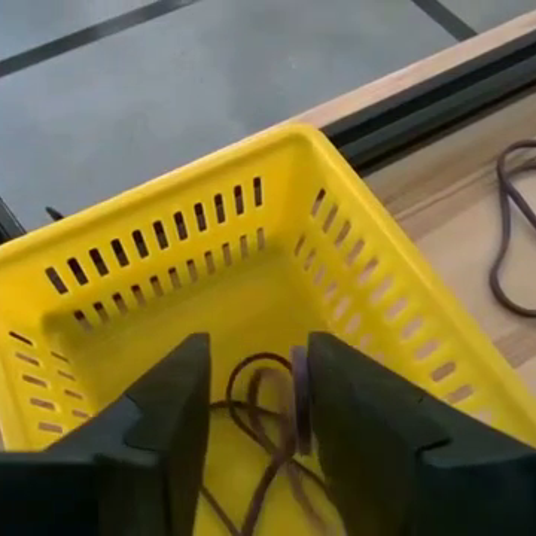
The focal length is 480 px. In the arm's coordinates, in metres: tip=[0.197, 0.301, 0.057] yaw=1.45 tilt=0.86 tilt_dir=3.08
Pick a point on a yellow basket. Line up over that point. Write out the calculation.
Yellow basket: pixel (186, 255)
Where the gripper would land: (263, 418)
Error right in the picture ~ -0.024 m
Error up in the picture ~ 0.050 m
Picture right, in the arm's axes = (cos(yaw), sin(yaw)) = (cos(1.45), sin(1.45)) = (0.121, 0.993)
Picture up, in the arm's axes = (-sin(yaw), cos(yaw)) = (-0.993, 0.121)
Move = error right * picture right + error up * picture up = -0.024 * (0.121, 0.993) + 0.050 * (-0.993, 0.121) = (-0.053, -0.018) m
Target = tip + move = (0.197, 0.301) + (-0.053, -0.018) = (0.144, 0.283) m
Distance to move = sqrt((-0.053)**2 + (-0.018)**2) = 0.056 m
Lined up before moving (within 0.02 m)? 0.056 >= 0.02, so no
